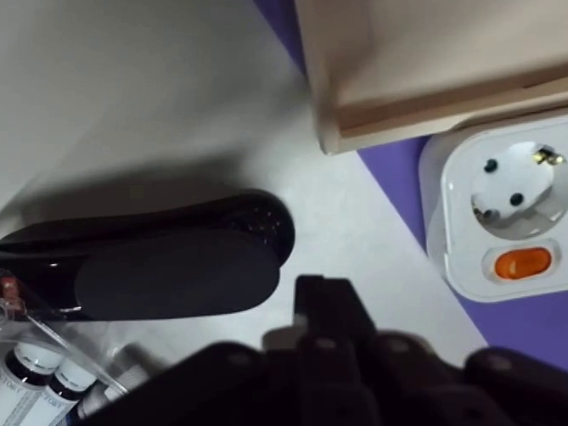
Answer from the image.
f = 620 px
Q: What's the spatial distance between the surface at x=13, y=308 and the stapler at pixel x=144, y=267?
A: 6.0 cm
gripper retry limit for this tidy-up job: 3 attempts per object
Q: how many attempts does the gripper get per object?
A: 3 attempts
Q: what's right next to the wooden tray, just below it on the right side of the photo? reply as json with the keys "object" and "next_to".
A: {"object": "white power strip", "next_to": "wooden tray"}
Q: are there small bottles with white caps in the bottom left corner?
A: yes, there are
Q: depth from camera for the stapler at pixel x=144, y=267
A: 23.7 cm
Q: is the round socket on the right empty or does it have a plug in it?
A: the socket is empty, with no plug in it.
